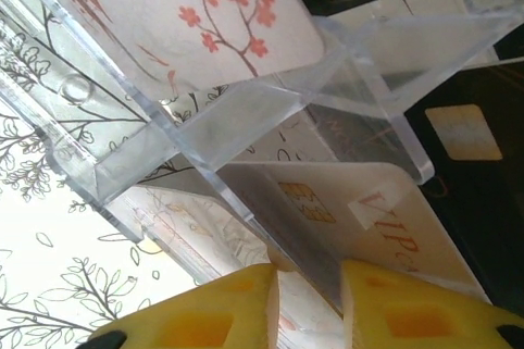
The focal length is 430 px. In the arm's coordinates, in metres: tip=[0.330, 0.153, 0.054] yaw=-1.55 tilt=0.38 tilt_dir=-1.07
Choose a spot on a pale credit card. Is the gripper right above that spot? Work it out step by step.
Pale credit card: at (387, 207)
Where the gripper would land: (308, 281)
Offset right in the image ~ 0.005 m
Offset up in the image ~ 0.029 m
Image right, in the arm's axes = (cos(yaw), sin(yaw)) = (cos(-1.55), sin(-1.55)) = (0.021, -1.000)
Image up, in the arm's axes = (-sin(yaw), cos(yaw)) = (1.000, 0.021)
Move = offset right * image right + offset up * image up = 0.005 * (0.021, -1.000) + 0.029 * (1.000, 0.021) = (0.029, -0.004) m
Target = tip + move = (0.330, 0.153) + (0.029, -0.004) = (0.359, 0.149) m
Distance to move = sqrt(0.029**2 + (-0.004)**2) = 0.029 m
Lined up (within 0.02 m)? 0.029 >= 0.02, so no
